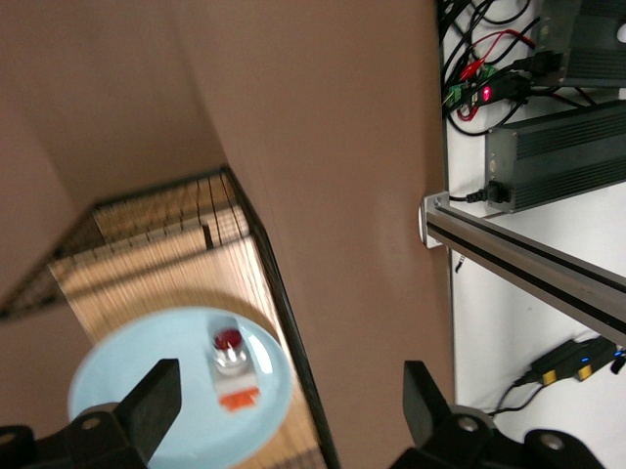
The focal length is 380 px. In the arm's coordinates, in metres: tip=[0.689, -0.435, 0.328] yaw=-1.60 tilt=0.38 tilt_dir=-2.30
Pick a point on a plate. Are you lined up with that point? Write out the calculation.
Plate: at (207, 437)
Where the gripper would land: (242, 249)
Offset right in the image ≈ -0.050 m
Offset up in the image ≈ -0.189 m
Image right, in the arm's axes = (cos(yaw), sin(yaw)) = (cos(-1.60), sin(-1.60)) = (-0.029, -1.000)
Image up, in the arm's axes = (-sin(yaw), cos(yaw)) = (1.000, -0.029)
Move = offset right · image right + offset up · image up = -0.050 · (-0.029, -1.000) + (-0.189) · (1.000, -0.029) = (-0.188, 0.055) m
Target = tip + move = (0.689, -0.435) + (-0.188, 0.055) = (0.501, -0.380) m
Distance to move = √((-0.188)² + 0.055²) = 0.196 m
Lined up (within 0.02 m)? 0.196 ≥ 0.02, so no
